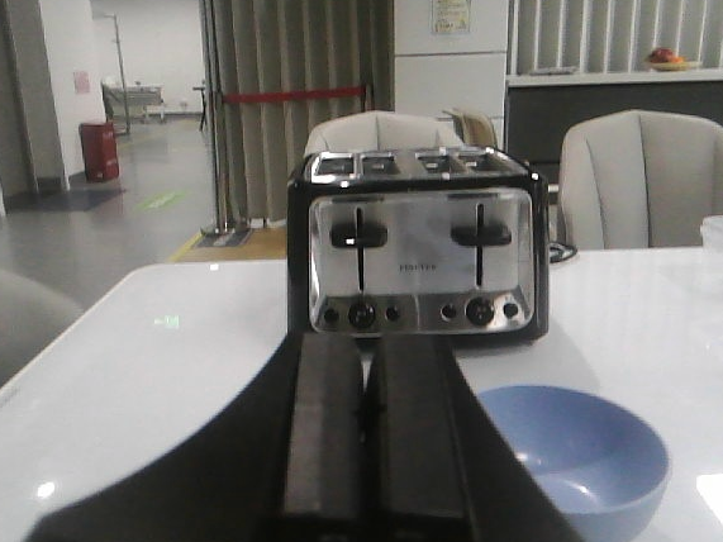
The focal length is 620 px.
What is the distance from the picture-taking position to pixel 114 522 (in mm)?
63

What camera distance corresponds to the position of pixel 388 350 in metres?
0.109

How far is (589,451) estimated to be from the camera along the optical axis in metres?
0.425

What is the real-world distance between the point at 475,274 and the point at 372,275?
0.099 metres

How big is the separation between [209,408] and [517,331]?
29.3 centimetres

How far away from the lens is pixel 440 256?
591 mm

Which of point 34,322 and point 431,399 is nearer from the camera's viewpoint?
point 431,399

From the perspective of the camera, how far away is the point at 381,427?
8.9 centimetres

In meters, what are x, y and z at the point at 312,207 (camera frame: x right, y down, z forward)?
(-0.046, -0.060, 0.576)

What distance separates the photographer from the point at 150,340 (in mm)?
682

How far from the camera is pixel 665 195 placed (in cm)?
139.8

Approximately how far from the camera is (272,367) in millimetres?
102

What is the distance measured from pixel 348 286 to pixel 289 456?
0.518 meters

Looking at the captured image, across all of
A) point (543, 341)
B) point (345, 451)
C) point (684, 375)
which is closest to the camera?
point (345, 451)

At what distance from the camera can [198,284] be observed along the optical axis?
2.774ft

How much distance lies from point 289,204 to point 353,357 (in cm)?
49.4

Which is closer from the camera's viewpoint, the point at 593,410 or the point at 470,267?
the point at 593,410

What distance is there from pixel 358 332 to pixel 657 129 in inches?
43.88

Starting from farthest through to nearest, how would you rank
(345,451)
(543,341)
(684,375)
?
(543,341)
(684,375)
(345,451)

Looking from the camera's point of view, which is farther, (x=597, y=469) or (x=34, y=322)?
(x=34, y=322)

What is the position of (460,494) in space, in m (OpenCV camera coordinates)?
(0.012, 0.026, 0.075)

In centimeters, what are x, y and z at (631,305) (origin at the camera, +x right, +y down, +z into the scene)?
(31.2, 4.0, 72.2)

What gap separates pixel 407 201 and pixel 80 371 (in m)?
0.357
